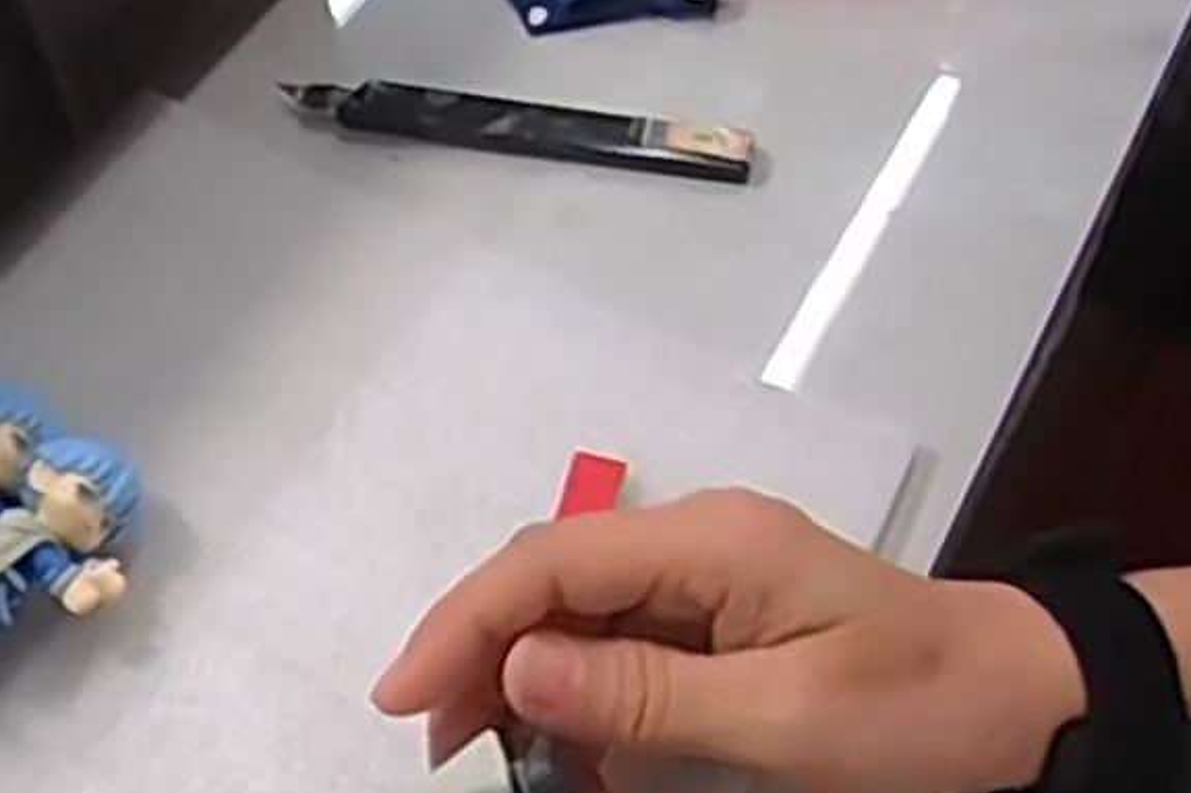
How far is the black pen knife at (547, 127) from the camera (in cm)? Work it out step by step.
Edge pixels: (281, 91), (754, 156)
True size across the view ≈ 14.1 cm
Size in pixels = √((754 - 281)² + (156 - 91)²) = 477 px
Focal length ≈ 1490 px
Depth = focal length · true size / size in pixels = 1490 · 14.1 / 477 = 44.0 cm
